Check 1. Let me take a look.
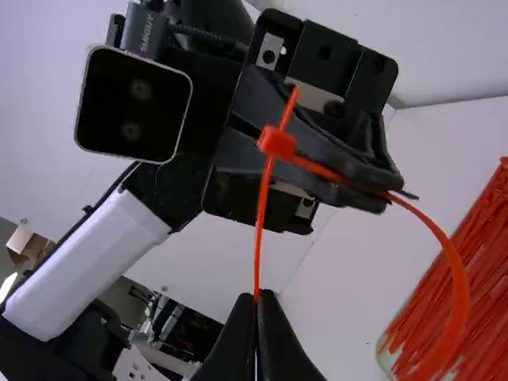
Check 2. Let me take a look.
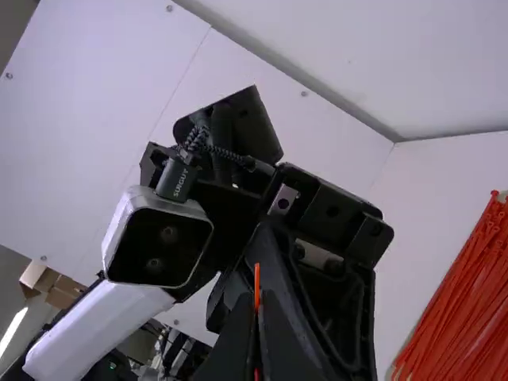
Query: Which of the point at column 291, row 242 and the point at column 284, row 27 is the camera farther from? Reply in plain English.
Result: Seen from the camera, of the point at column 291, row 242 and the point at column 284, row 27 the further one is the point at column 284, row 27.
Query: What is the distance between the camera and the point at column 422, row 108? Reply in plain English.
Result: The distance between the lens and the point at column 422, row 108 is 69.4 centimeters.
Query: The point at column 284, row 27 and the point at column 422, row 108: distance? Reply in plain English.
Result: A string stretched from the point at column 284, row 27 to the point at column 422, row 108 would measure 36.2 centimeters.
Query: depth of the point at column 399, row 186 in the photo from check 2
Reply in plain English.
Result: Relative to the camera, the point at column 399, row 186 in the photo from check 2 sits at a depth of 76.8 centimeters.
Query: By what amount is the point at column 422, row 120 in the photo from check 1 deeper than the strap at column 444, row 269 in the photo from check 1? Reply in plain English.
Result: Along the depth axis, the point at column 422, row 120 in the photo from check 1 lies beyond the strap at column 444, row 269 in the photo from check 1 by 26.7 centimeters.
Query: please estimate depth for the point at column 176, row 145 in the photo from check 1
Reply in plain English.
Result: The point at column 176, row 145 in the photo from check 1 lies at roughly 14.2 centimeters from the camera.
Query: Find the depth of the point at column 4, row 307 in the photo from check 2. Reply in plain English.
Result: Along the camera's viewing axis, the point at column 4, row 307 in the photo from check 2 is 268.4 centimeters out.
